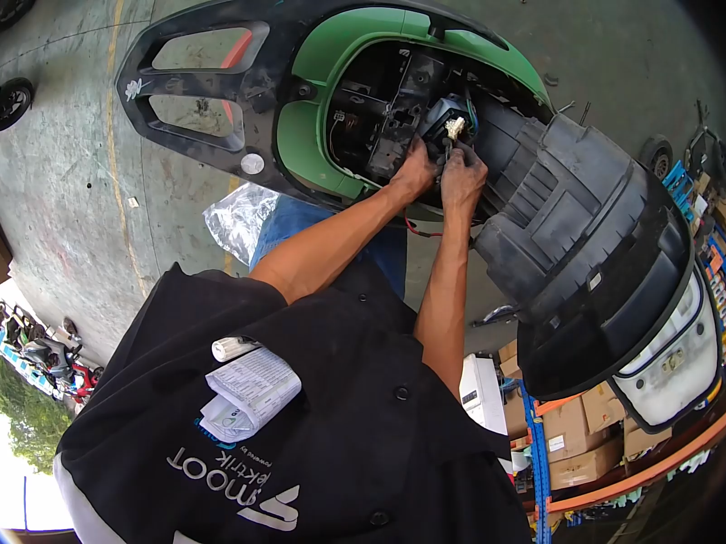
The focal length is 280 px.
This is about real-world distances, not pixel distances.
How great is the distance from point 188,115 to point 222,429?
1321 mm

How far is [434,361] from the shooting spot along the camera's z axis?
1.177 ft

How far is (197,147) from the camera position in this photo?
0.945 ft

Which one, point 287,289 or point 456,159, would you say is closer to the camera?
point 287,289

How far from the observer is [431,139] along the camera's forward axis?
0.44 metres

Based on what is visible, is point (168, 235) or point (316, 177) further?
point (168, 235)

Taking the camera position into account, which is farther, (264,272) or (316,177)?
(316,177)

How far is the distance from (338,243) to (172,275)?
19.7cm

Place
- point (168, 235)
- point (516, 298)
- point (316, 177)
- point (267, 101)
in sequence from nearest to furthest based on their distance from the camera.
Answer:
point (267, 101) → point (516, 298) → point (316, 177) → point (168, 235)

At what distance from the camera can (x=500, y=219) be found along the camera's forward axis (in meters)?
0.36

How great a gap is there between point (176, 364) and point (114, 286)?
2712mm

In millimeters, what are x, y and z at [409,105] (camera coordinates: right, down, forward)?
(74, -248, 361)

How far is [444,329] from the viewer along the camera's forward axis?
36.5 centimetres

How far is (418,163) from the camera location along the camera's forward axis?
1.408 ft

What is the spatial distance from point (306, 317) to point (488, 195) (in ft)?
1.30

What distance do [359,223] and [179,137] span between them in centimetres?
26.9

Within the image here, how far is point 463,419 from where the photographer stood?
27.5cm

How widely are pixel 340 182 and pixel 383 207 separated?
11.8cm

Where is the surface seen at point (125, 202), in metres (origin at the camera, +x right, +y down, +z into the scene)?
(-1.412, -0.424, 1.188)

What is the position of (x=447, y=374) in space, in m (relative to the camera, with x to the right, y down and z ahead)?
(0.117, 0.139, 0.350)

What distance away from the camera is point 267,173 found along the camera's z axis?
34.1 cm

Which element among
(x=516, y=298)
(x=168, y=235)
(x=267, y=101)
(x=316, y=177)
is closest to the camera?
(x=267, y=101)

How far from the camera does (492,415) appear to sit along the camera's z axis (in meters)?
2.34
